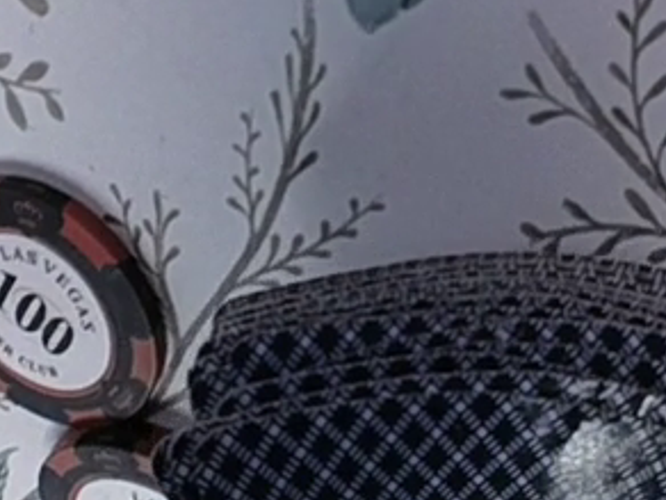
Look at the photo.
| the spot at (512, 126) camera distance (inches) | 3.1 |
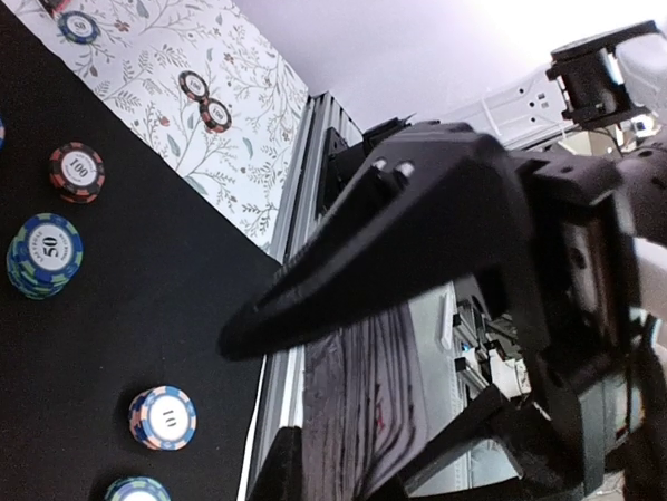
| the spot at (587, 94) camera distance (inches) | 12.1 |
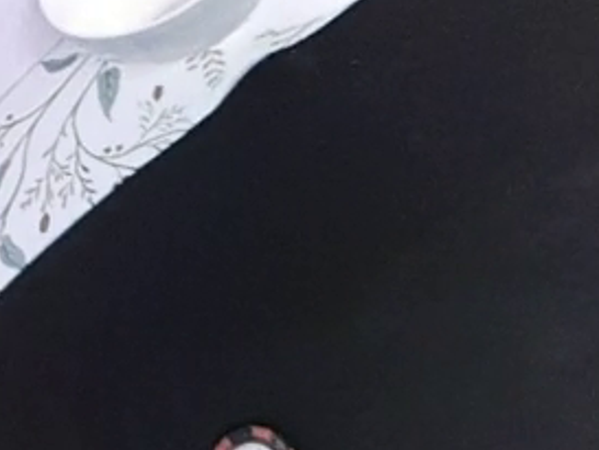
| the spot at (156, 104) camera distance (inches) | 14.5 |
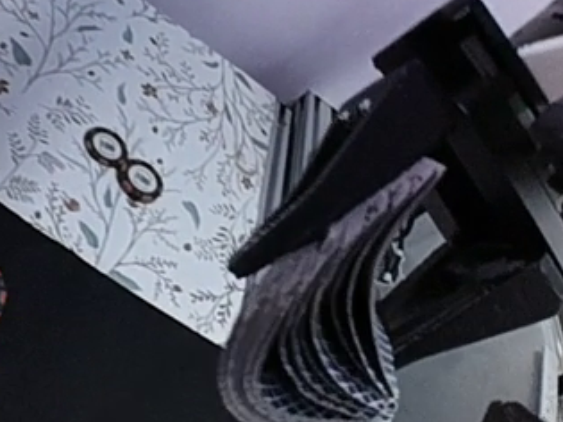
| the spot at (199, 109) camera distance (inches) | 23.8 |
